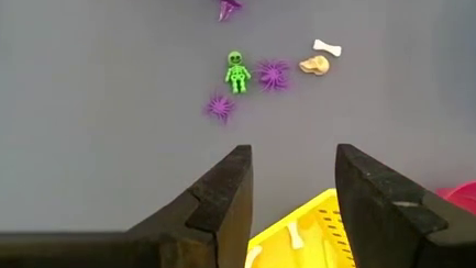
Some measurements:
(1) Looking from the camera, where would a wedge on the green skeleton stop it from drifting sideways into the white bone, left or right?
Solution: right
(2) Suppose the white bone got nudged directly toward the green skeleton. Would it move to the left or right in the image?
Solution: left
